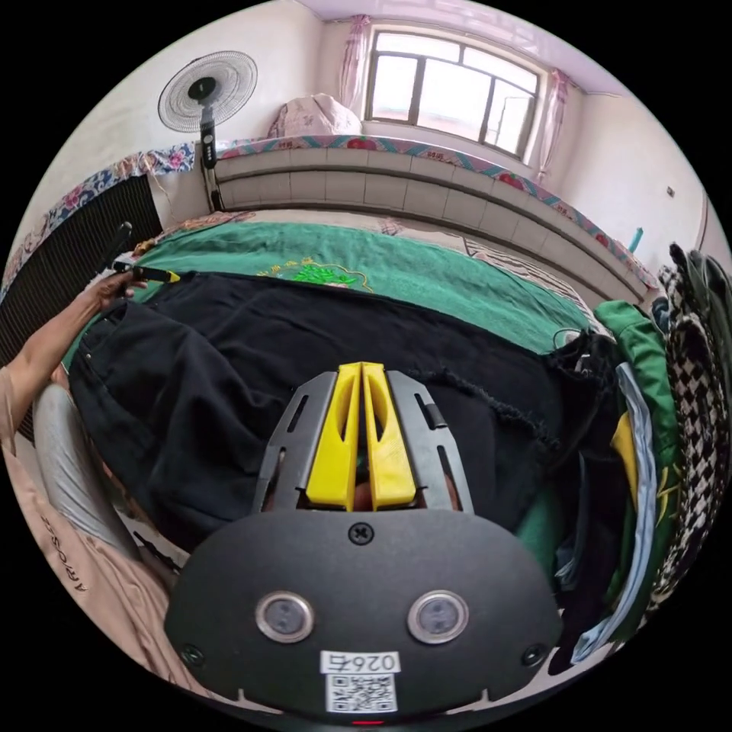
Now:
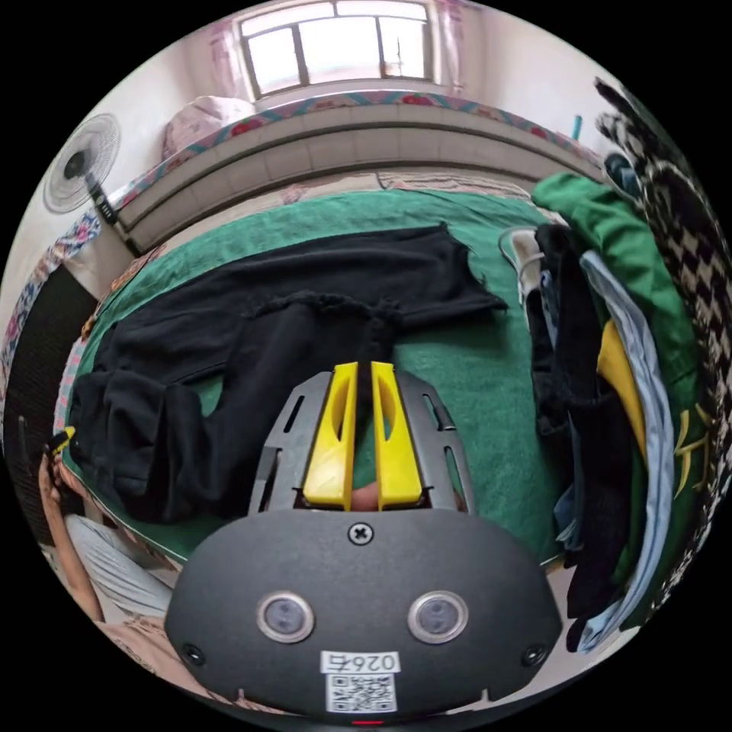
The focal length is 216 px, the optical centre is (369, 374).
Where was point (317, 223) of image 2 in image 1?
[416, 264]
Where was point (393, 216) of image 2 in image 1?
[478, 284]
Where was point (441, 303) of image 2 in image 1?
[508, 369]
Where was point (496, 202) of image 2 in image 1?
[555, 299]
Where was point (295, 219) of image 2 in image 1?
[397, 252]
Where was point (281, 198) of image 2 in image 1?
[379, 225]
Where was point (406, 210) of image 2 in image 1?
[488, 283]
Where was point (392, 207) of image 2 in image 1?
[478, 276]
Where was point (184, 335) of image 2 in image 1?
[273, 304]
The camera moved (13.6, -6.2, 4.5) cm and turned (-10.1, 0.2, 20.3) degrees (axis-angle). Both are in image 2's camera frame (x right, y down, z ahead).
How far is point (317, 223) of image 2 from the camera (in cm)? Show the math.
In image 1: (416, 264)
Lens distortion: too large to triangulate
Depth by eye ≈ 48.2 cm
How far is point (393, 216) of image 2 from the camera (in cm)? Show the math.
In image 1: (478, 284)
Lens distortion: too large to triangulate
Depth by eye ≈ 46.7 cm
